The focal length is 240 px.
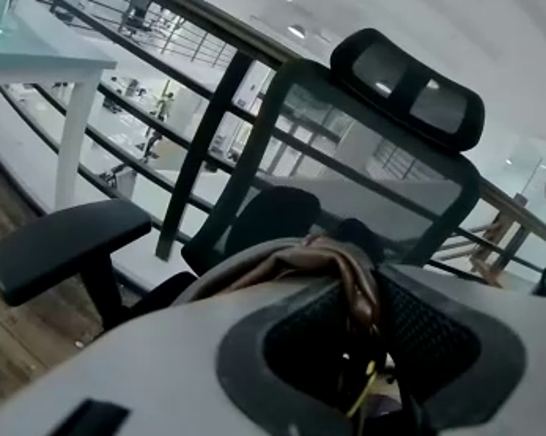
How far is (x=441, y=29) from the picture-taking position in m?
2.328

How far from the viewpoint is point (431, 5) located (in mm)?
2046

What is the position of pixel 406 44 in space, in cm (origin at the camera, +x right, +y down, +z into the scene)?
(241.8, -331.3, 322.3)

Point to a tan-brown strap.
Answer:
(321, 258)

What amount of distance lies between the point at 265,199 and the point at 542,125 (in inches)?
172.46

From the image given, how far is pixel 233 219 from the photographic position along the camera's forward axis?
0.507 metres

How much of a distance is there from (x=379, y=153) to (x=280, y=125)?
0.213m

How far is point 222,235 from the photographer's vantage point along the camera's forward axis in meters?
0.519

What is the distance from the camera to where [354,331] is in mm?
106

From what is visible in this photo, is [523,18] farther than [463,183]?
Yes

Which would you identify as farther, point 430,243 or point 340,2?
point 340,2

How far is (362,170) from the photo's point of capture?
0.444 m

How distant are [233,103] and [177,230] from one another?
503 millimetres

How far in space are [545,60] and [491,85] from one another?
108.9 cm

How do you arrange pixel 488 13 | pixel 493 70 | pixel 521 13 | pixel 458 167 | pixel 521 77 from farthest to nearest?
pixel 493 70
pixel 521 77
pixel 488 13
pixel 521 13
pixel 458 167

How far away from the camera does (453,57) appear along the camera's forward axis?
2.655 metres

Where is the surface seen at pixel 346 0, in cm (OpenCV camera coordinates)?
(109.5, -404.3, 310.1)

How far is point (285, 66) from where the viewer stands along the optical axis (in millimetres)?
436
